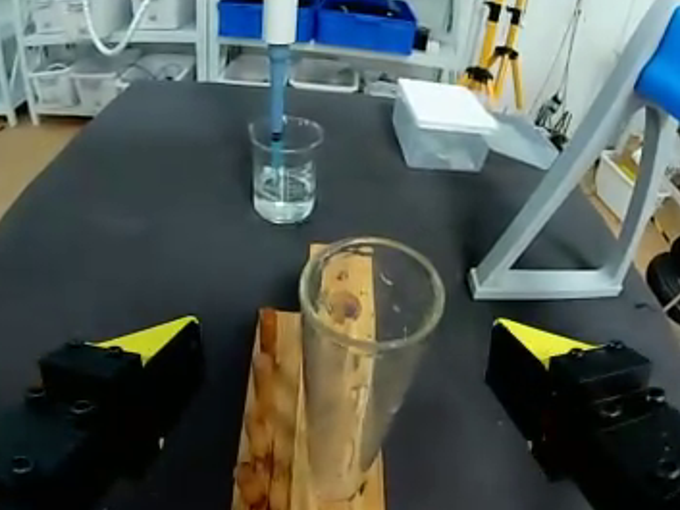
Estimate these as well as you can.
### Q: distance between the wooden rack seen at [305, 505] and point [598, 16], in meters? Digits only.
2.764

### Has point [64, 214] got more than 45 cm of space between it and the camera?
Nope.

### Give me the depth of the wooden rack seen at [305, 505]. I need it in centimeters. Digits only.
13.4

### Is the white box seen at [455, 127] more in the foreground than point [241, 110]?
Yep.

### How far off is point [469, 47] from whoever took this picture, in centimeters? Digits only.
155.6

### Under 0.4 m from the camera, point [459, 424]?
Yep.

